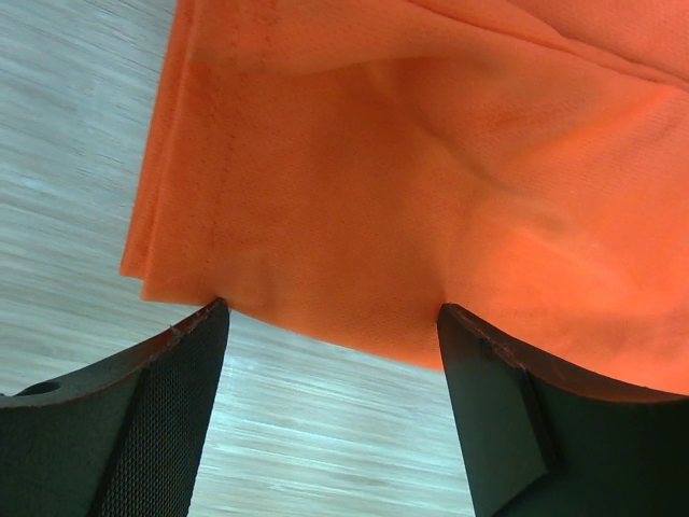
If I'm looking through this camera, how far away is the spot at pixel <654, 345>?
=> The estimated depth of the spot at pixel <654, 345> from the camera is 17.9 centimeters.
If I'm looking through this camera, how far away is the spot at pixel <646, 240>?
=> The estimated depth of the spot at pixel <646, 240> from the camera is 15.4 centimeters.
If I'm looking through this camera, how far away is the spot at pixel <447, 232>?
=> The estimated depth of the spot at pixel <447, 232> from the camera is 14.4 centimeters.
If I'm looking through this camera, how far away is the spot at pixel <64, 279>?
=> The estimated depth of the spot at pixel <64, 279> from the camera is 13.9 centimeters.
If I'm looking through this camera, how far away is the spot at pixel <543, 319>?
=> The estimated depth of the spot at pixel <543, 319> from the camera is 16.6 centimeters.
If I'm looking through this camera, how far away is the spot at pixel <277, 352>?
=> The estimated depth of the spot at pixel <277, 352> from the camera is 16.4 centimeters.
